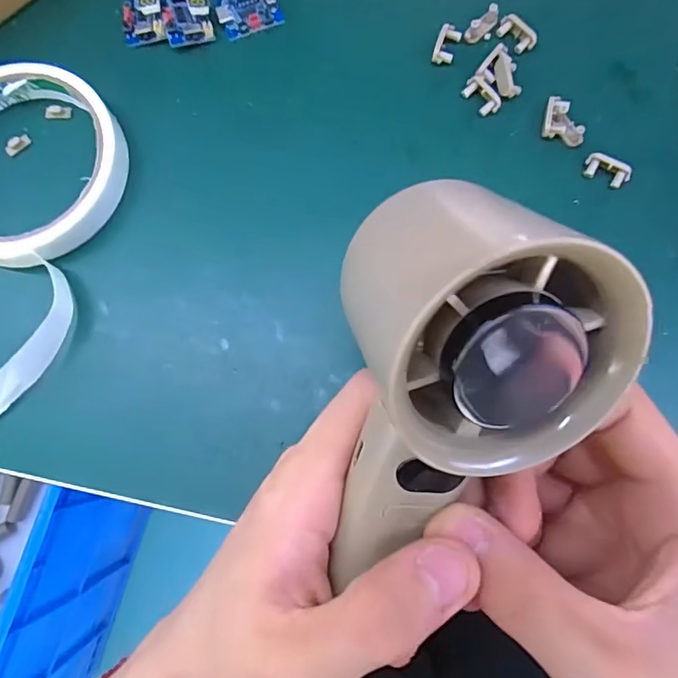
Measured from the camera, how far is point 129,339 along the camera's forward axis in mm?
221

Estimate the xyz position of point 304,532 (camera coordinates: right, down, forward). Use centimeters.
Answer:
(-1.0, 5.5, 14.1)

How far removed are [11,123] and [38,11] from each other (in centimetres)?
6.3

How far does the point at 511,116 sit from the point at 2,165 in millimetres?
241

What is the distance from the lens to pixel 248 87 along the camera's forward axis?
24.1 centimetres

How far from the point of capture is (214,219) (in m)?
0.236

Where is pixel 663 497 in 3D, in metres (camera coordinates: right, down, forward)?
(0.090, 0.044, 0.138)

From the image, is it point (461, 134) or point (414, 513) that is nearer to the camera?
point (414, 513)

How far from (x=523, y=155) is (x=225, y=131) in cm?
14.0

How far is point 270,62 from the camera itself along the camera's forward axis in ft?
0.799

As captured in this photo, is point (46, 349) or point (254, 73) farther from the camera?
point (254, 73)

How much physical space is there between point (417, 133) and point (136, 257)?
0.472 feet

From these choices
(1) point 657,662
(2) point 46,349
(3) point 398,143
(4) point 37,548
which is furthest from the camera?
(4) point 37,548

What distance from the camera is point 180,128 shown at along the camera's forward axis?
242 millimetres

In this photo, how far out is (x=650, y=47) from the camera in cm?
23.5

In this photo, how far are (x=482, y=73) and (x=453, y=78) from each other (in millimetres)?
13

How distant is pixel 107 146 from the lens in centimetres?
22.1

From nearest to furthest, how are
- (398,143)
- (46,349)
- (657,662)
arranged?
(657,662) → (46,349) → (398,143)

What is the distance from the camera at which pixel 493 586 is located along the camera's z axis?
13.1cm

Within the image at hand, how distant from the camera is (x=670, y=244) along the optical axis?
21.9cm

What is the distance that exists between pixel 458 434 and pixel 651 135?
191 mm

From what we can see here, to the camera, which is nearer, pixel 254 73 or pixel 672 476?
pixel 672 476

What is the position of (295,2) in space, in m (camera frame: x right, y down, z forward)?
(-0.021, -0.164, 0.244)
